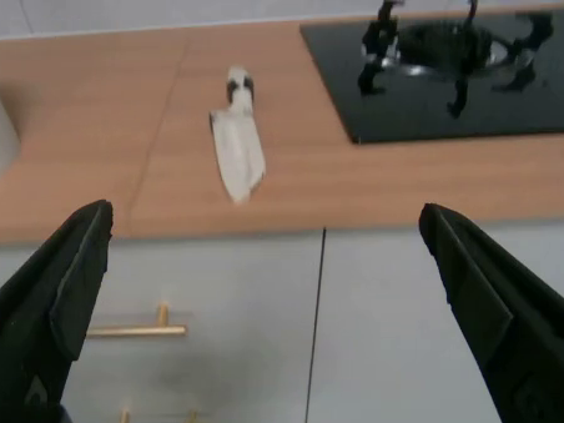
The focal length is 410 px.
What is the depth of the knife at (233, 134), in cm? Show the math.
True size ≈ 4.2 cm
Edges: (213, 138), (258, 131)
Apparent size = √((258 - 213)² + (138 - 131)²) = 46 px
Depth = focal length × true size / apparent size = 410 × 4.2 / 46 = 37.4 cm
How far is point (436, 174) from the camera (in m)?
0.351
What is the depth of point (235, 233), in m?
0.354
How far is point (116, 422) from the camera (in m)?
0.621
